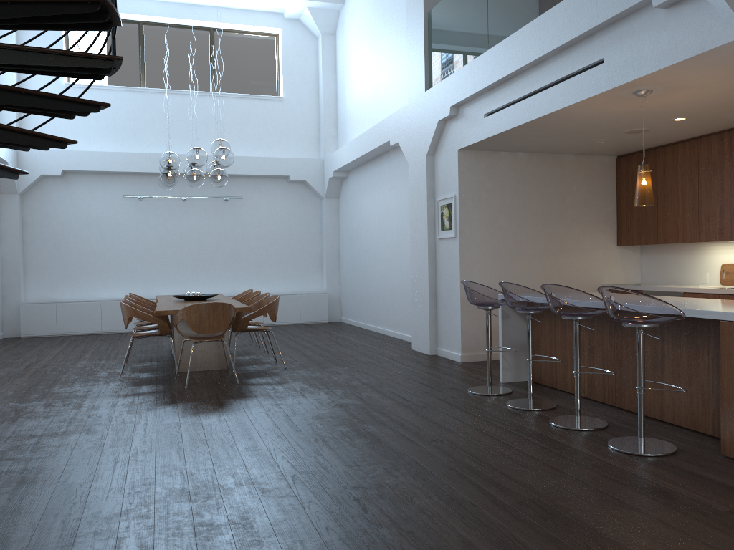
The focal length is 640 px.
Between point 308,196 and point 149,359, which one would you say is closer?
point 149,359

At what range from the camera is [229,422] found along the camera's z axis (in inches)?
190

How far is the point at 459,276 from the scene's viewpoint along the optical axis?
7.48m

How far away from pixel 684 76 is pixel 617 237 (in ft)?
12.3

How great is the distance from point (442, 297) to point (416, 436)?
12.4 feet

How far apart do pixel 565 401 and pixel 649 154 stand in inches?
149

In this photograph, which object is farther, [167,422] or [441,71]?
[441,71]

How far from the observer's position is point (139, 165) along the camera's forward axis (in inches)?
469

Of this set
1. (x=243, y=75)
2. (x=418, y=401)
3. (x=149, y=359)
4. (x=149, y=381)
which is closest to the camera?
(x=418, y=401)

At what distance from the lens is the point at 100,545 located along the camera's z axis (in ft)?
8.91

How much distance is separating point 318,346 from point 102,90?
683cm

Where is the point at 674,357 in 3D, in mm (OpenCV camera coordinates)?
(2154, 580, 4457)

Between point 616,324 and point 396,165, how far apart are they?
18.2 ft

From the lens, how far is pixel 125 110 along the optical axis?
12.1m

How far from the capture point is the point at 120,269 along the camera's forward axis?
12088mm

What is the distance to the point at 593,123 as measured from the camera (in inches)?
243

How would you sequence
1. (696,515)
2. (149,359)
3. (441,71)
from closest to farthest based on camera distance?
1. (696,515)
2. (441,71)
3. (149,359)

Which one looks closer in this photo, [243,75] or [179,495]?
[179,495]

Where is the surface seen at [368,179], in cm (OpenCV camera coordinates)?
(2, -170, 1126)

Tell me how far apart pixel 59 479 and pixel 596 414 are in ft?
12.2

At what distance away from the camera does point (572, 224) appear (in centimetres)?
795

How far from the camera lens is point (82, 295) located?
39.0 feet

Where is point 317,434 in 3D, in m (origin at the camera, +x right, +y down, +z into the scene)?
(-0.35, 1.11, 4.43)
